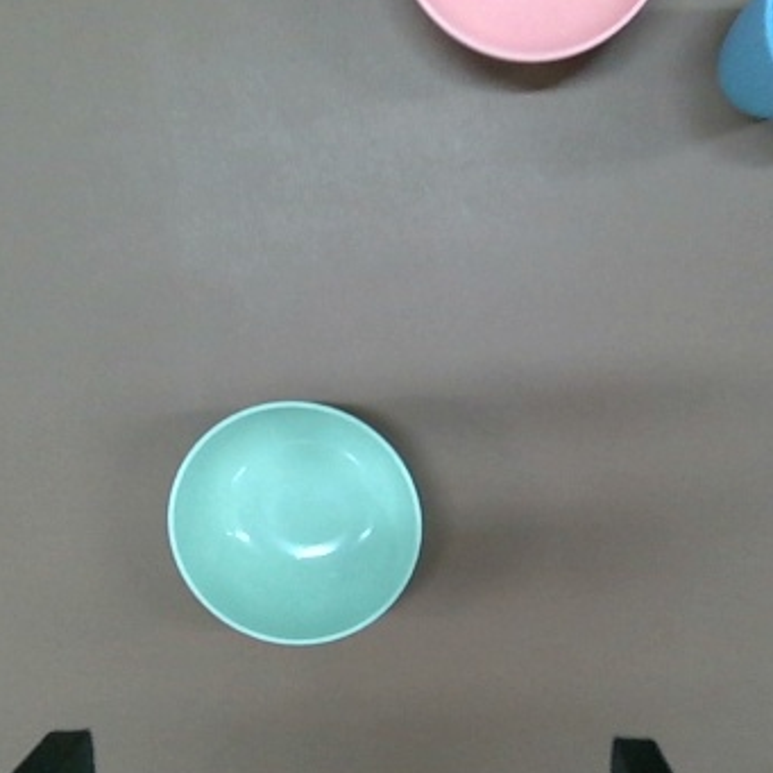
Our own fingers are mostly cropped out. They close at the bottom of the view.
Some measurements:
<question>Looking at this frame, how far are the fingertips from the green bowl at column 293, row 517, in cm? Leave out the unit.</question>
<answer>35.6</answer>
